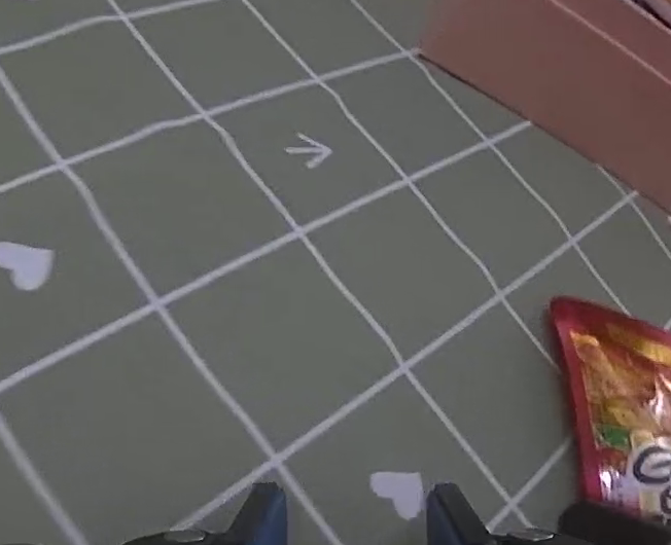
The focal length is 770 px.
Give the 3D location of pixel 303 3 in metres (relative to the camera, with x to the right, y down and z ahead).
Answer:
(-0.013, -0.103, 0.282)

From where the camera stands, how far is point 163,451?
0.551 ft

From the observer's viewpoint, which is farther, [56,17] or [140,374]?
[56,17]

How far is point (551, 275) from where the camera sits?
0.258 meters

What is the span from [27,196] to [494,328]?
0.463ft

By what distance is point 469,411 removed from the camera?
0.211 m

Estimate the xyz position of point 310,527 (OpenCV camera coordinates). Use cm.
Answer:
(-0.6, 5.9, 17.3)

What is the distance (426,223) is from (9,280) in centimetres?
12.9

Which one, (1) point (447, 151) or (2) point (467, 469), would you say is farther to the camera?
(1) point (447, 151)

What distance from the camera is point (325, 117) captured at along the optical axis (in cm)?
25.2

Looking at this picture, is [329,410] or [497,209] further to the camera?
[497,209]

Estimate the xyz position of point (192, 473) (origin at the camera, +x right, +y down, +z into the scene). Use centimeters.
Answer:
(-3.2, 4.5, 16.8)

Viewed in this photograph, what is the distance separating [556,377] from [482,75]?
12.6cm

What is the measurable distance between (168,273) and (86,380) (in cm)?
3.8

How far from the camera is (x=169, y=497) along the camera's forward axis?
0.533 ft

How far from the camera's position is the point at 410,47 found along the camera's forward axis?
29.6 centimetres

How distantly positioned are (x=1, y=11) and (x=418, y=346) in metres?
0.165

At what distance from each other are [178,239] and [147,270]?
0.046 ft

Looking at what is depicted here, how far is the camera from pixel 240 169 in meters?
0.222

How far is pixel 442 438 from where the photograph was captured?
0.203 m

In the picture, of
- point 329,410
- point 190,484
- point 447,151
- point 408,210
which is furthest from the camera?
point 447,151

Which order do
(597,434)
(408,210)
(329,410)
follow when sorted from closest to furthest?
1. (329,410)
2. (597,434)
3. (408,210)

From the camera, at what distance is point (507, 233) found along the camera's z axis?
25.9 centimetres
